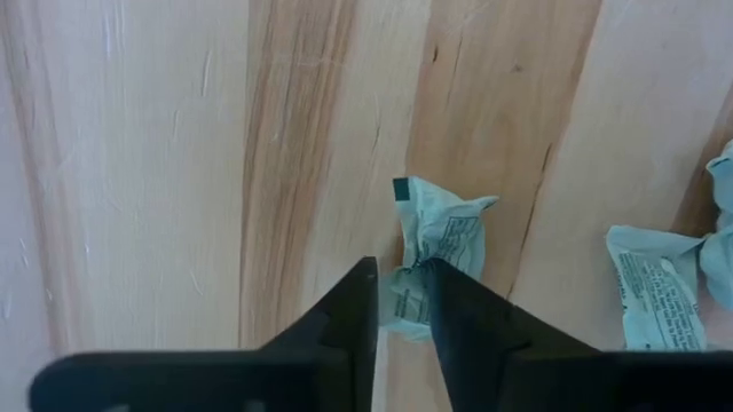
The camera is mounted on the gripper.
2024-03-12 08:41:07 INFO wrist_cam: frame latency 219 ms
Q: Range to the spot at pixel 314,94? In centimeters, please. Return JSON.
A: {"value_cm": 9.3}
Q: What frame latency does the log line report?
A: The log line reports a frame latency of 219 ms.
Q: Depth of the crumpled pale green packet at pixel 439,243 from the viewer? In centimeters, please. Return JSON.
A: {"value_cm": 10.3}
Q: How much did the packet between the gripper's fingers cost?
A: The photo can't tell me what it cost.
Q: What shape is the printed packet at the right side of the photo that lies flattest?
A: It is roughly rectangular.
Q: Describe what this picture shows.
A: A dark two-fingered gripper is over a crumpled pale packet with printed text on a wooden surface, with more pale packets at the right edge.
